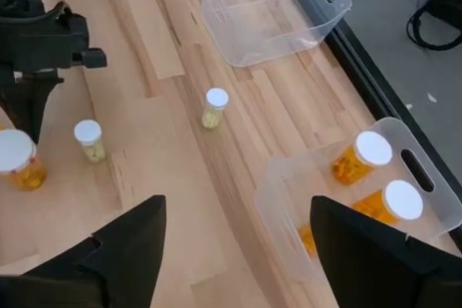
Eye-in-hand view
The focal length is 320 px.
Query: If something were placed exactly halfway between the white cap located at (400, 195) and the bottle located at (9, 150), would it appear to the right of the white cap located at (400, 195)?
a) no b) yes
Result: a
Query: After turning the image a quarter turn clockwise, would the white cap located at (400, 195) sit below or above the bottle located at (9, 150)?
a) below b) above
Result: a
